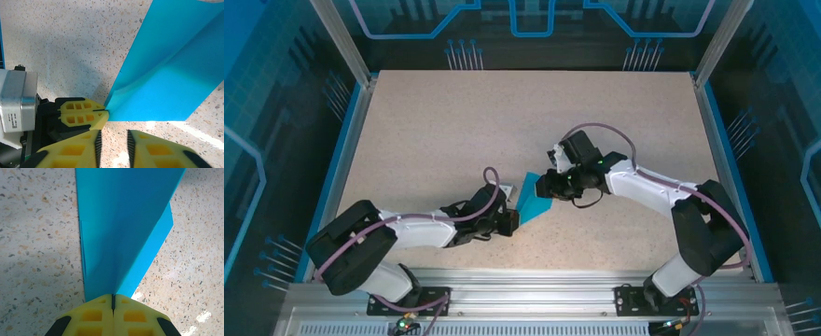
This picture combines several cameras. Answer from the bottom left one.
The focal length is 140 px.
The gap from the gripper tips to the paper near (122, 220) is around 6.5 cm.
